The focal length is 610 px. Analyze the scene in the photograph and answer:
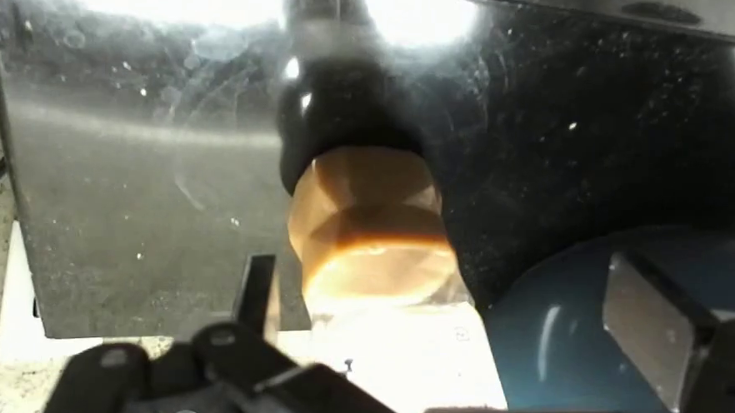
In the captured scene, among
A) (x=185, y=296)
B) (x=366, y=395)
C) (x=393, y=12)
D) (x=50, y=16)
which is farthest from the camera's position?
(x=185, y=296)

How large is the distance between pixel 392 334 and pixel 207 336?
0.432 ft

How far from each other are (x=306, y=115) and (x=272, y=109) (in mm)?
15

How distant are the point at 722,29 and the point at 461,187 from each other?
12.6 cm

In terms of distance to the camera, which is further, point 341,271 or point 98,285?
point 98,285

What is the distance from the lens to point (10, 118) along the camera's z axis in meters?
0.21

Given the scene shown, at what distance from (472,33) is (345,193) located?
0.08 meters

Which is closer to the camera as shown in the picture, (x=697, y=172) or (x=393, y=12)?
(x=393, y=12)

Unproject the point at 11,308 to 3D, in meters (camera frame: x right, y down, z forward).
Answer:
(-0.263, 0.075, 0.435)

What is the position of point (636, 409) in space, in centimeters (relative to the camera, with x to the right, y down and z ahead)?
(12.3, 9.4, 28.8)

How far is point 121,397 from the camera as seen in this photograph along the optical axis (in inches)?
3.71

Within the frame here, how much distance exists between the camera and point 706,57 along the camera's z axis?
263mm

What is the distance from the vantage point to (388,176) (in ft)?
0.83

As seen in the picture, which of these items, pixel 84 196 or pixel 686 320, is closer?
pixel 686 320

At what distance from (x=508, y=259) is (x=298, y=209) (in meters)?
0.18

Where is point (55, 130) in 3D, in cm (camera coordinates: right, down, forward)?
(-11.6, -2.8, 22.2)

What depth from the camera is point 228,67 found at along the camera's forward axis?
0.699 feet

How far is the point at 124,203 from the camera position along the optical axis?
269 millimetres

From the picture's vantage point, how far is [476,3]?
0.21 meters

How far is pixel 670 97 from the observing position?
28.2 centimetres

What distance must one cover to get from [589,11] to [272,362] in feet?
0.60

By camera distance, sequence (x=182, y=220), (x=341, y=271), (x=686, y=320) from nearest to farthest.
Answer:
(x=686, y=320)
(x=341, y=271)
(x=182, y=220)

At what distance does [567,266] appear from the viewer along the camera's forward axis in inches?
14.87
